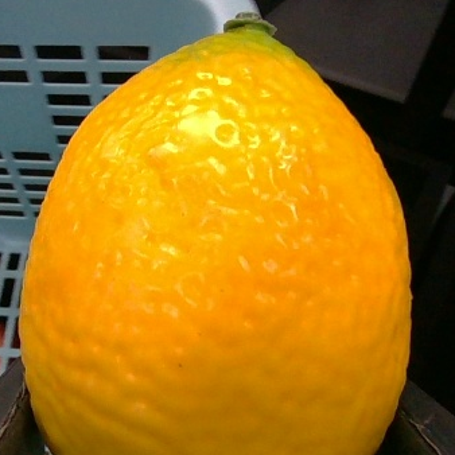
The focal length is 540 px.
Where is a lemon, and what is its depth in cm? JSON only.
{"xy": [217, 287], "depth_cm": 6.4}
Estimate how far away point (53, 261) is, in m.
0.074
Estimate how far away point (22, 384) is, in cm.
8.2
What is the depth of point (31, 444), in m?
0.081
